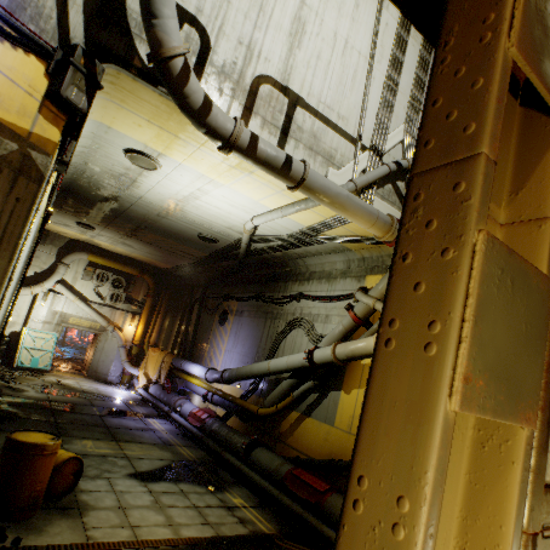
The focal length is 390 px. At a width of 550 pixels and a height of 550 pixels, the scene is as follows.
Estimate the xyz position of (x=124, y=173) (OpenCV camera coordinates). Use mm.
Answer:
(-3979, -2660, 10739)

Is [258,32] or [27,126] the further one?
[258,32]

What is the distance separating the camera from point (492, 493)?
1.11 m

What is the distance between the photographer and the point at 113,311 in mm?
22671

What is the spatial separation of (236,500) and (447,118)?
9.75 meters

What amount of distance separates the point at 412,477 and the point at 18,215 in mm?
6066

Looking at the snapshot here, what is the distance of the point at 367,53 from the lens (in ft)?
30.2

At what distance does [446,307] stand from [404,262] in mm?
215

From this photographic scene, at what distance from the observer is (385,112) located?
30.4 ft

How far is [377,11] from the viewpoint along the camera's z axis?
31.1 ft

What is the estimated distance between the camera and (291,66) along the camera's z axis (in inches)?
316

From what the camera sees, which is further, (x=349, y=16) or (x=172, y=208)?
(x=172, y=208)

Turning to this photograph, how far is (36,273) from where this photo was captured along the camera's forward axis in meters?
21.1

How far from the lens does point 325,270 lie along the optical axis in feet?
43.9

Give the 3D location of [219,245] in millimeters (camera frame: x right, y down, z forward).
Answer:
(-2107, -1118, 15382)

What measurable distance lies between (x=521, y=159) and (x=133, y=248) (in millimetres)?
20822

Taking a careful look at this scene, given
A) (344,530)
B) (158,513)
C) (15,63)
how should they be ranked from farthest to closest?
(158,513) > (15,63) > (344,530)

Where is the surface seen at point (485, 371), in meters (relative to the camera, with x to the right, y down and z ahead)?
(0.55, 0.25, 0.96)

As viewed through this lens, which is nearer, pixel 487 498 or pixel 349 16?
pixel 487 498

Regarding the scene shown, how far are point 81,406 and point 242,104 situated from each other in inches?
508

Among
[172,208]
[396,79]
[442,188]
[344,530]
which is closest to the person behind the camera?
[344,530]

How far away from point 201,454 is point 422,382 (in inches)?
496

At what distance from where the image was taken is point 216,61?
714 centimetres
